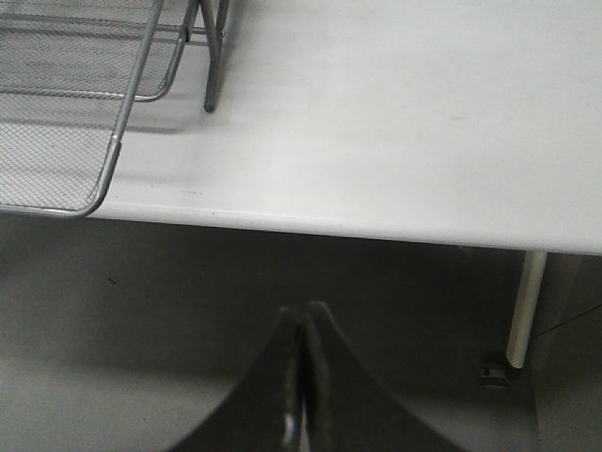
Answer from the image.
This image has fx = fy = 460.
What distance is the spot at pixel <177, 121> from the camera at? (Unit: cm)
Around 45.5 centimeters.
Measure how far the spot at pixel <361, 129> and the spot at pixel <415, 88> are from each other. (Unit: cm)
Best guess: 7.4 centimeters.
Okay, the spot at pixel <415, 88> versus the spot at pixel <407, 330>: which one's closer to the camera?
the spot at pixel <415, 88>
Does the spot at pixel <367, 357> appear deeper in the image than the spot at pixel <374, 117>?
Yes.
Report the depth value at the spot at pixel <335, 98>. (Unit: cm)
It's about 46.5 centimeters away.
